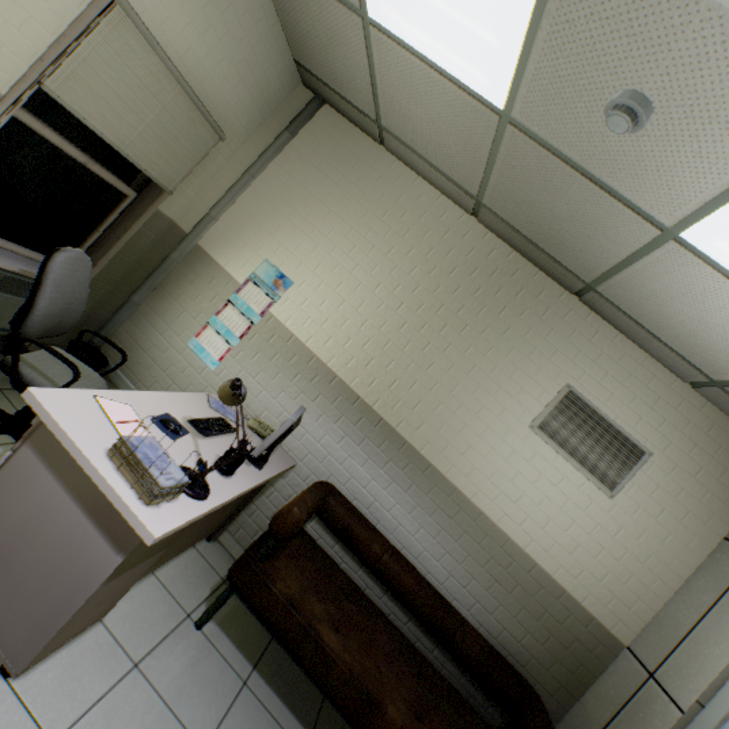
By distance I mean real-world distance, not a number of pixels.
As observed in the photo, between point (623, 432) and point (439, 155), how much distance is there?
7.92 feet

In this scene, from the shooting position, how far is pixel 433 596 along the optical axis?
10.5 ft

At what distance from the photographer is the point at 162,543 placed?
2.04m

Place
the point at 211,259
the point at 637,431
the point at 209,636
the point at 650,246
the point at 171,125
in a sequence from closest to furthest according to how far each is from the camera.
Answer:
the point at 650,246 < the point at 209,636 < the point at 171,125 < the point at 637,431 < the point at 211,259

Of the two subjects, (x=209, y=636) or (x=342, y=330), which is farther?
(x=342, y=330)

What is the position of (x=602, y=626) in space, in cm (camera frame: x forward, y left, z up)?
(317, -165, -181)

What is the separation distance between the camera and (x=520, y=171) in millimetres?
2503

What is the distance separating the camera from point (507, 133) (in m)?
2.30

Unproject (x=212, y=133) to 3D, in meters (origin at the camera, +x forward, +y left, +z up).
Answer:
(3.34, 1.21, 1.85)

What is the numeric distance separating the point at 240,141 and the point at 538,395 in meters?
3.29

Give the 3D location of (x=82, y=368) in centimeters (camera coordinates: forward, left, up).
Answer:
(274, 180, -2)

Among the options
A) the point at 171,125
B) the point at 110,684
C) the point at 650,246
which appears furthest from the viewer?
the point at 171,125

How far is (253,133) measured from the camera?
3.76 metres

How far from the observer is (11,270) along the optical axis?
9.69 ft

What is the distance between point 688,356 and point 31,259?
4.63m

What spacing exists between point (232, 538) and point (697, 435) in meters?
3.54

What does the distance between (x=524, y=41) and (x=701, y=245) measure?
3.97 feet

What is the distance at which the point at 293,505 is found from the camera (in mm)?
2600

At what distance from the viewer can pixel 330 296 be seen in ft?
11.8

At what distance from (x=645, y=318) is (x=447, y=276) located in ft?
4.56

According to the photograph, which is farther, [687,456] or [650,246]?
[687,456]

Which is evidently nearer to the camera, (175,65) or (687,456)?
(175,65)

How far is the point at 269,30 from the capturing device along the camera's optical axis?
3.11 m
